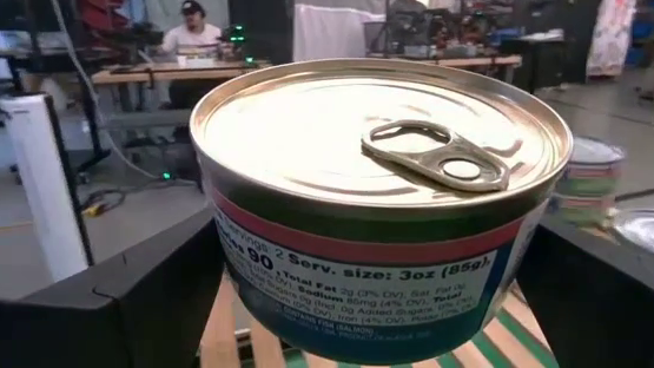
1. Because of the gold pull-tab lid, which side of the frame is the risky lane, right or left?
right
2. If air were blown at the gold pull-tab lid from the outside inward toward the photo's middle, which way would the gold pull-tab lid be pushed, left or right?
left
